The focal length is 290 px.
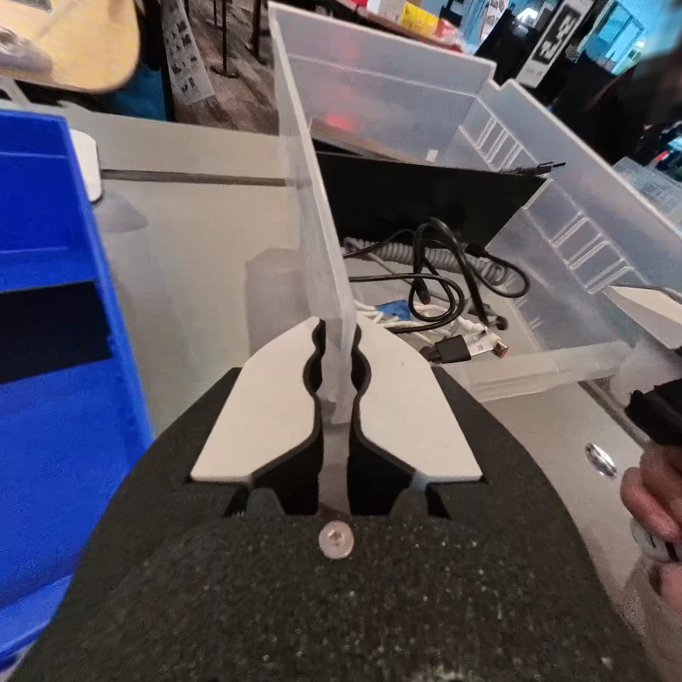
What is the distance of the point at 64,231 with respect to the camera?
0.818 feet

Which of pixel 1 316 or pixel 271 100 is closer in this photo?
pixel 1 316

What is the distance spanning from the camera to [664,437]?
140mm

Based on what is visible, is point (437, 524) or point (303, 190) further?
point (303, 190)

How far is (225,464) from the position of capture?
65 millimetres

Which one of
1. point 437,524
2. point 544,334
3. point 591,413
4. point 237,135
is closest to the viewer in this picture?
point 437,524

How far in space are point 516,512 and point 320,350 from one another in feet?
0.275

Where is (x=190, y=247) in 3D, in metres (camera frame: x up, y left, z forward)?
(0.101, 0.163, 0.308)

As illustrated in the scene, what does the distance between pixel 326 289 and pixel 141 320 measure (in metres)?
0.197

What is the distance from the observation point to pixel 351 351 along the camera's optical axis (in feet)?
0.381

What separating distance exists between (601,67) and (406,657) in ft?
7.208

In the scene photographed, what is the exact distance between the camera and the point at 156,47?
151.4cm

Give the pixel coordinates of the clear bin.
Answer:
[575, 236]

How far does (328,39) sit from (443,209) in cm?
16.7

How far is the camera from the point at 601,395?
0.507m

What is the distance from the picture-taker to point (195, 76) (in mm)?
1657

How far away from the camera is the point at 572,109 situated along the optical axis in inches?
54.49

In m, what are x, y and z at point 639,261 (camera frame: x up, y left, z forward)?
(0.049, -0.187, 0.179)
